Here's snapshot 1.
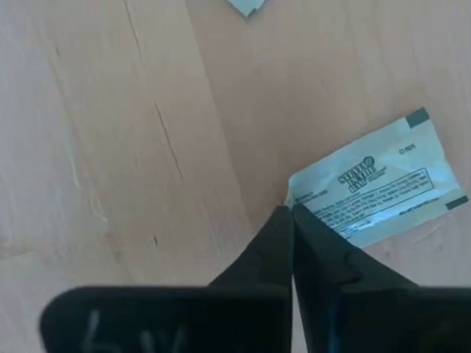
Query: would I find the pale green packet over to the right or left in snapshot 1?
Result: Right
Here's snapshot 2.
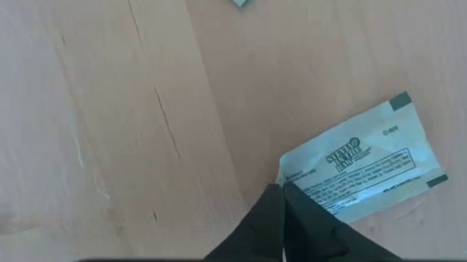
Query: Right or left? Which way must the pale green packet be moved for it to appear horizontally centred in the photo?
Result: Left
